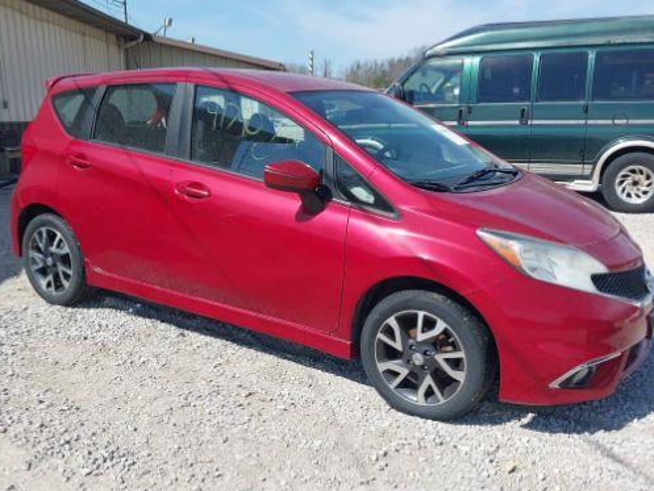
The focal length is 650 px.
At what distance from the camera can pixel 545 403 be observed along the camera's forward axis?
3050 millimetres

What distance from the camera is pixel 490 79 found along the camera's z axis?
9351mm

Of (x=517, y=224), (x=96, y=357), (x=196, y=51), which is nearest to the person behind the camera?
(x=517, y=224)

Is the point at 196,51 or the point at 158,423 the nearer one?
the point at 158,423

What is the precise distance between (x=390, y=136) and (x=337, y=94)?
0.49 meters

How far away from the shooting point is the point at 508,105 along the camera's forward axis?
30.5 feet

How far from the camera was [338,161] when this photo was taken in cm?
347

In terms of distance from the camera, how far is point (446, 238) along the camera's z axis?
312 centimetres

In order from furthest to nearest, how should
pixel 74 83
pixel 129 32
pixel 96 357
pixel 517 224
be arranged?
1. pixel 129 32
2. pixel 74 83
3. pixel 96 357
4. pixel 517 224

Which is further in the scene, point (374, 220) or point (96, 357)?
point (96, 357)

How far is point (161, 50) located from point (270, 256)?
18.9 metres

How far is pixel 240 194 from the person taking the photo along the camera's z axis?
12.2 ft

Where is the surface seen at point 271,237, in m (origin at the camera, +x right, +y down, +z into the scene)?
(-0.30, -0.04, 3.56)

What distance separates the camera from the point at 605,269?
3110 millimetres

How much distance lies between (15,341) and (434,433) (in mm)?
2752

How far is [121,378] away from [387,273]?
166 cm

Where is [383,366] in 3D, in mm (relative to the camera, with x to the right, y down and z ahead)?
(291, 624, 3344)

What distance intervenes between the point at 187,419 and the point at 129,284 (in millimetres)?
1367

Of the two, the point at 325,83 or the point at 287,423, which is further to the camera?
the point at 325,83

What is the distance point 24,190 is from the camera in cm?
474

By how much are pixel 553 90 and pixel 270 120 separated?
6.45 m

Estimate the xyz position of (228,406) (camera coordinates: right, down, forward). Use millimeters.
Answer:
(-516, 839, 3386)

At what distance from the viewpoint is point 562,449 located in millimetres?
3035
